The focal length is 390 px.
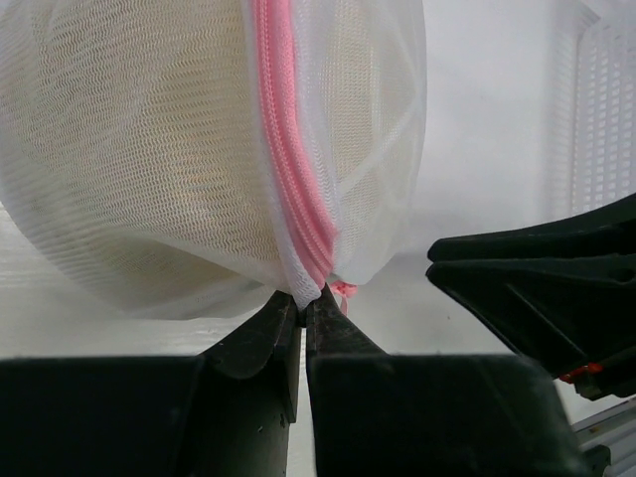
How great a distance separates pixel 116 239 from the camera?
12.3 centimetres

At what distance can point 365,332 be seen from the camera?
0.901 feet

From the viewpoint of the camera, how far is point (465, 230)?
0.341 meters

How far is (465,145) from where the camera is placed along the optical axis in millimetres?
344

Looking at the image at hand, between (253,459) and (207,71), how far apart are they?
10.1cm

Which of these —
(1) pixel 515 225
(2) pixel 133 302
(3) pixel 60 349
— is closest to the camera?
(2) pixel 133 302

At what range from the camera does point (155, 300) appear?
0.471 ft

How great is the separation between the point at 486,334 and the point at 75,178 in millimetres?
348

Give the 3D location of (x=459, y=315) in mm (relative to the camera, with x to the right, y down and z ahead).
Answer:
(123, 66, 334)

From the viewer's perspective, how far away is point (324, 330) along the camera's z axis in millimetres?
92

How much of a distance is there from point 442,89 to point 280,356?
0.312 m

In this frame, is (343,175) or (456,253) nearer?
(343,175)

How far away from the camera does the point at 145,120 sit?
0.375 ft

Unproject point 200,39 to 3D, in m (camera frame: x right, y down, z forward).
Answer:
(-0.034, -0.058, 0.112)

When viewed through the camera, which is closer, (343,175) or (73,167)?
(73,167)

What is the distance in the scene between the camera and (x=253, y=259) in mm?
121

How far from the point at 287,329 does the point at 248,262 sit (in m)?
0.033

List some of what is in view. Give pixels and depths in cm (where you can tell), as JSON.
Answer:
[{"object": "mesh", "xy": [129, 169]}, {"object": "pink zipper", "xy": [292, 169], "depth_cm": 11.3}]
